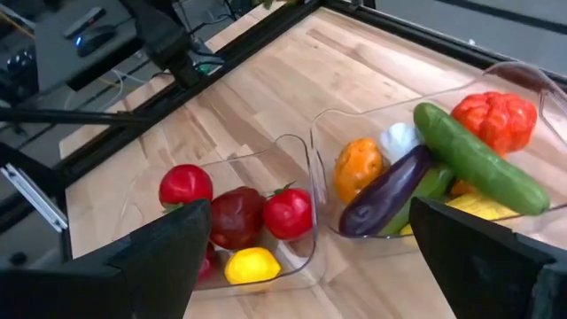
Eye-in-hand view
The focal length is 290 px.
Suppose a gust pushed the purple eggplant rightward in the camera's view. Would that bring it nearer to the green cucumber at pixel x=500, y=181 side to side?
yes
Is the pixel column number of the purple eggplant lower than that of the image's centre column?
no
To bring the green cucumber to the middle of the view, should the viewport pan right or left?
right
